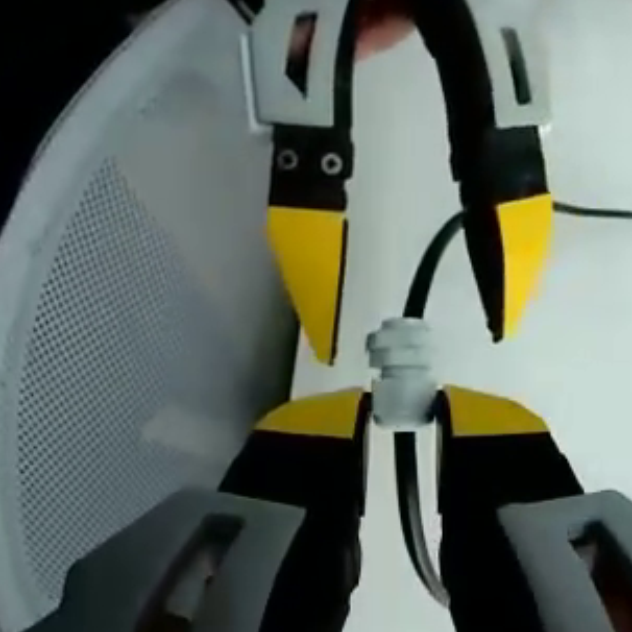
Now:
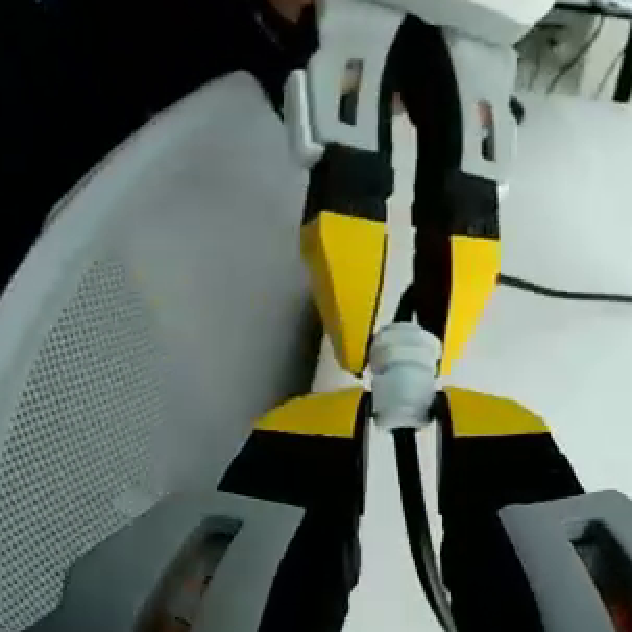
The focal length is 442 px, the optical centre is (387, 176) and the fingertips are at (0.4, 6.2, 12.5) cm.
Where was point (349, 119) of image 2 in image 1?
[300, 88]
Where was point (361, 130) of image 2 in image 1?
[314, 102]
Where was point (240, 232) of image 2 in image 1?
[229, 158]
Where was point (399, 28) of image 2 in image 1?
out of view
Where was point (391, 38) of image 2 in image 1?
out of view
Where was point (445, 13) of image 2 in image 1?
out of view
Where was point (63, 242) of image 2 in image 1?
[48, 187]
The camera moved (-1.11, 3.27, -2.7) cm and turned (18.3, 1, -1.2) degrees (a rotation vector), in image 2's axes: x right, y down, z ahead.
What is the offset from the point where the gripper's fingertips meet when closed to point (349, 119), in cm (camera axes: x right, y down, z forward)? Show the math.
Match in image 1: (300, 88)
Lens distortion: small
With the camera's turn undone = (300, 88) rotated by (-18.3, -1, 1.2) degrees = (293, 229)
Shift in y = 229 − 119 = 110 px
Pixels from centre = 229 − 176 = 53 px
Depth = (focal length × move down − pixels from centre × move ahead) ÷ shift = (442 × 3.27 − 53 × (-2.7)) ÷ 110 = (1445.34 − (-143.1)) ÷ 110 = 1588.44 ÷ 110 = 14.4 cm
Right of the camera = (x − centre x) × depth ÷ focal length = (349 − 387) × 14.4 ÷ 442 = -1.2 cm
Down from the camera = (y − centre y) × depth ÷ focal length = (119 − 176) × 14.4 ÷ 442 = -1.9 cm
From the fingertips = (right, down, depth) − fingertips = (-1.2, -1.9, 14.4) − (0.4, 6.2, 12.5) = (-1.6, -8.1, 1.9) cm
Between the fingers? no
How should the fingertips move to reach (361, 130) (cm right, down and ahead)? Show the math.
Match in image 1: (314, 102)
Lens distortion: small
With the camera's turn undone = (314, 102) rotated by (-18.3, -1, 1.2) degrees = (306, 243)
Shift in y = 243 − 130 = 113 px
Pixels from centre = 243 − 176 = 67 px
Depth = (focal length × move down − pixels from centre × move ahead) ÷ shift = (442 × 3.27 − 67 × (-2.7)) ÷ 113 = (1445.34 − (-180.9)) ÷ 113 = 1626.24 ÷ 113 = 14.4 cm
Right of the camera = (x − centre x) × depth ÷ focal length = (361 − 387) × 14.4 ÷ 442 = -0.8 cm
Down from the camera = (y − centre y) × depth ÷ focal length = (130 − 176) × 14.4 ÷ 442 = -1.5 cm
From the fingertips = (right, down, depth) − fingertips = (-0.8, -1.5, 14.4) − (0.4, 6.2, 12.5) = (-1.2, -7.7, 1.9) cm
Between the fingers? no
